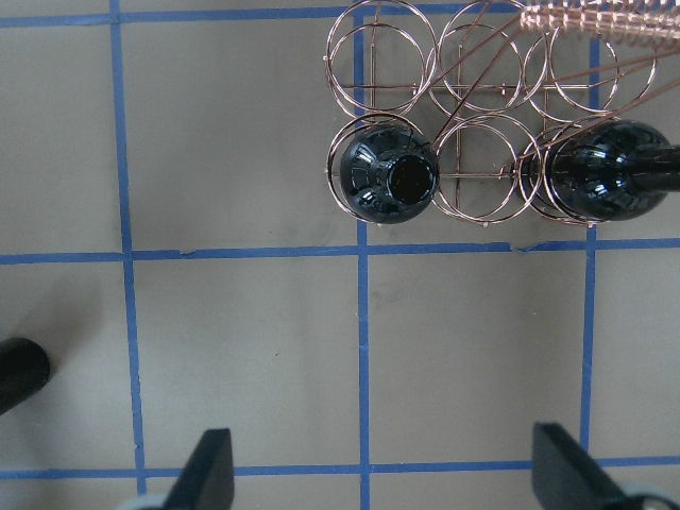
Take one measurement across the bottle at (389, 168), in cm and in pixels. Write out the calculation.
Real size: about 6.9 cm
Endpoints: (389, 122), (389, 222)
Size in the image = 222 - 122 = 100 px
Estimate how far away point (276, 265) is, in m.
0.507
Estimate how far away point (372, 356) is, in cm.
51.6
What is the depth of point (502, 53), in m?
0.483
